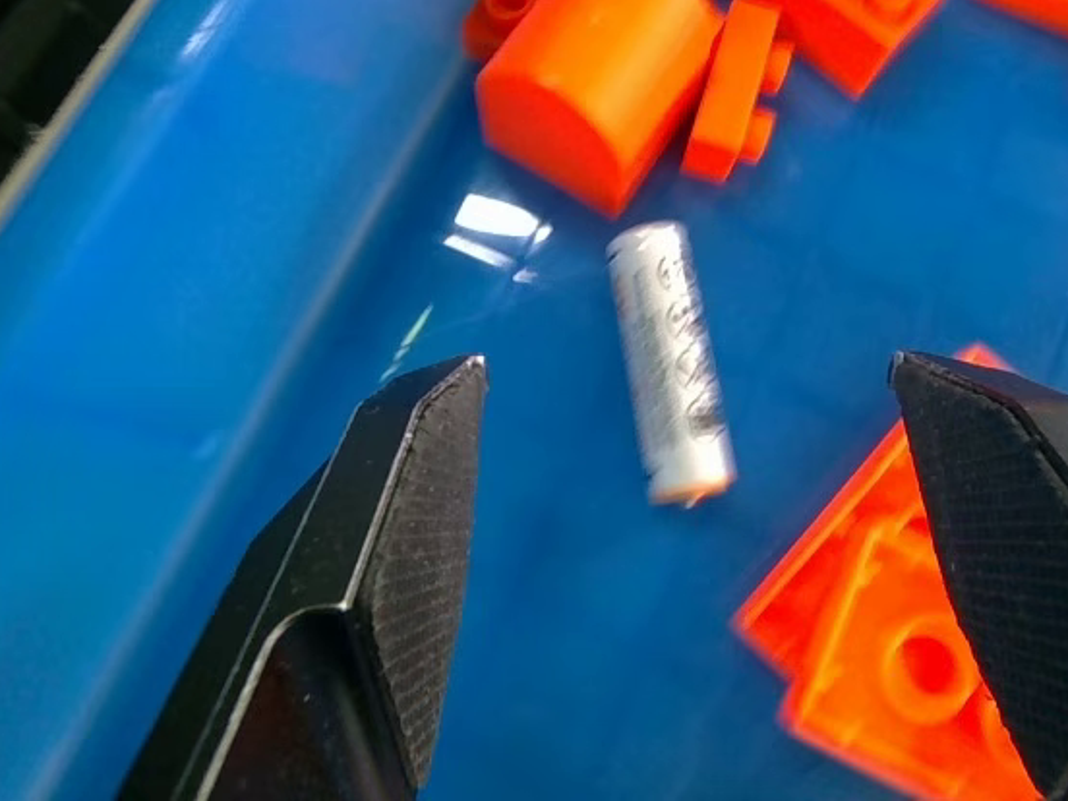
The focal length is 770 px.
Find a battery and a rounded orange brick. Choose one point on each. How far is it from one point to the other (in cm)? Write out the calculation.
Battery: pixel (668, 360), depth: about 12.8 cm
Rounded orange brick: pixel (591, 68), depth: about 12.4 cm
Gap in the image plane: about 4.9 cm
Depth gap = 12.8 - 12.4 = 0.4 cm
Distance = sqrt(gap in the image plane^2 + depth gap^2) = sqrt(4.9^2 + 0.4^2) = 4.9 cm
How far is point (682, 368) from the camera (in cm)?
12.7
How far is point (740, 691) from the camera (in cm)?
12.2
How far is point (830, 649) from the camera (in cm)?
11.0
